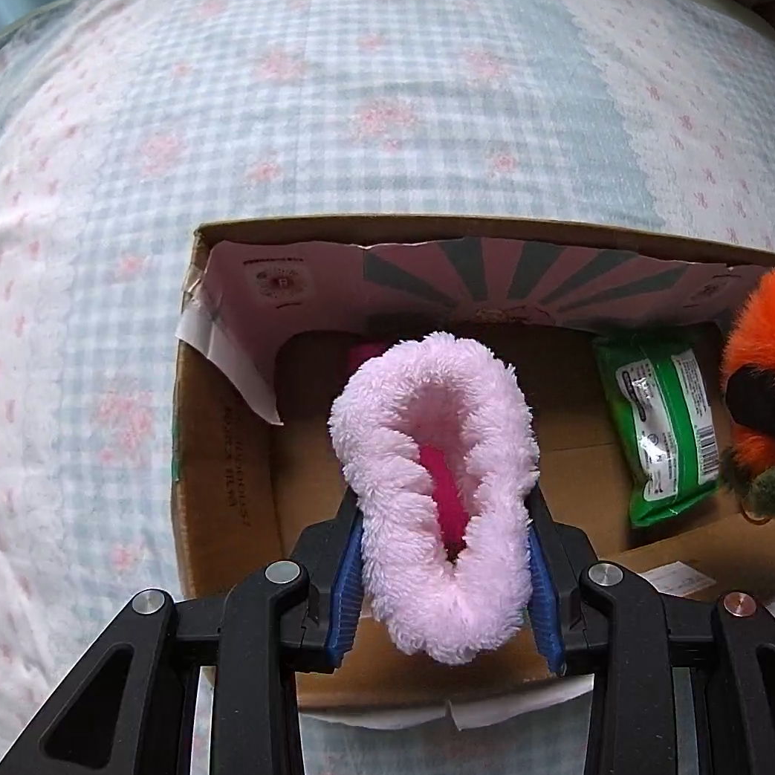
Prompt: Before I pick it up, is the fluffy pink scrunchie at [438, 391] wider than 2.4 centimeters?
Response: yes

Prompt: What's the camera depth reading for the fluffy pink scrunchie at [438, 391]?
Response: about 10.5 centimeters

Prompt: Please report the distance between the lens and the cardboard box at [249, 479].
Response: about 18.4 centimeters

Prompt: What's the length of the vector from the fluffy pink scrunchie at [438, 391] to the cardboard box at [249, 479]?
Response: about 12.3 centimeters

